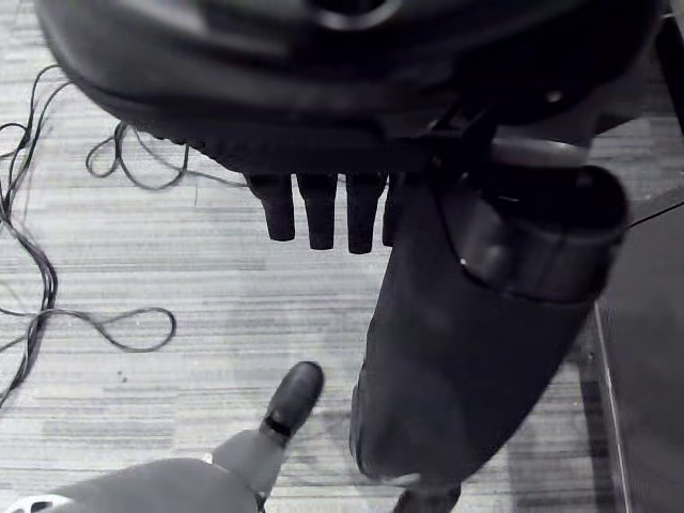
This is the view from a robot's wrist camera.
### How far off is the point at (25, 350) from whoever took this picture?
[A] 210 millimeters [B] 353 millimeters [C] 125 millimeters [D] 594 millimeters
D

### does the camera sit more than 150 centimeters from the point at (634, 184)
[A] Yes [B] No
B

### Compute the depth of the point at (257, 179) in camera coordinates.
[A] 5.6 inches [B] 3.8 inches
B

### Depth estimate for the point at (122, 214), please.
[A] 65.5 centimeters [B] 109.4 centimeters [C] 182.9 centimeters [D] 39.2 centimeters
A

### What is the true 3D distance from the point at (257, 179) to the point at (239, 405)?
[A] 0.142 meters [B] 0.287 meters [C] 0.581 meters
C

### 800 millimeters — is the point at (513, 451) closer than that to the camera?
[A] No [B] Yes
B

